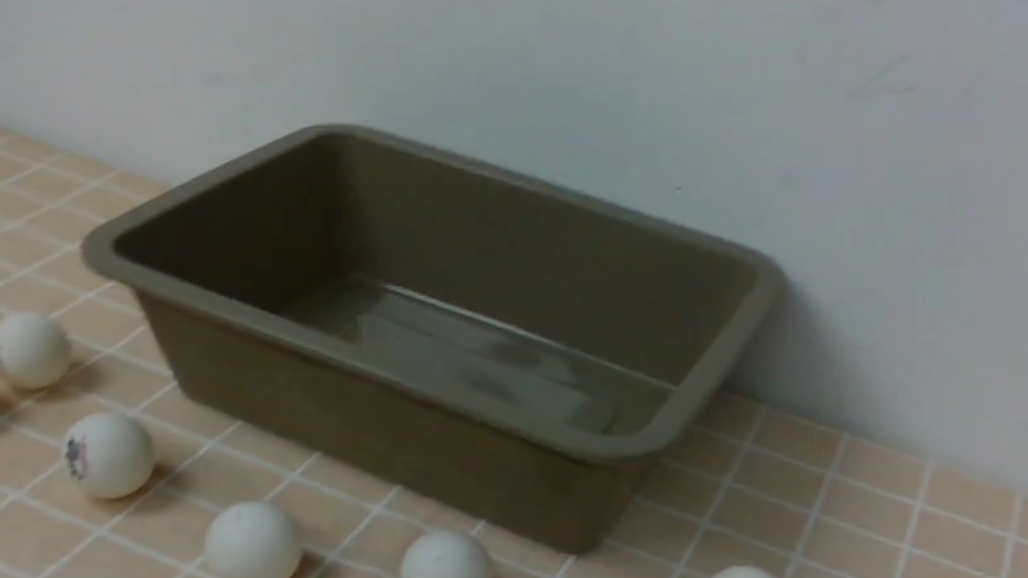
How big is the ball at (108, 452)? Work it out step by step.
Actual size ≈ 3.9 cm
Edges: (108, 412), (108, 498)
Size in pixels = 498 − 412 = 86 px
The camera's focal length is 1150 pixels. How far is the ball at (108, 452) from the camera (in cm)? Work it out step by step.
Distance = focal length × actual size ÷ size in pixels = 1150 × 3.9 ÷ 86 = 52.2 cm
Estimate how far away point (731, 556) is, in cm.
56.5
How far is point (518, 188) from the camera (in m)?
0.67
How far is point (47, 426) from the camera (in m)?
0.58
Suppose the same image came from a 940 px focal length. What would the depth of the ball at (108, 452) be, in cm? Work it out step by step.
Distance = focal length × actual size ÷ size in pixels = 940 × 3.9 ÷ 86 = 42.6 cm
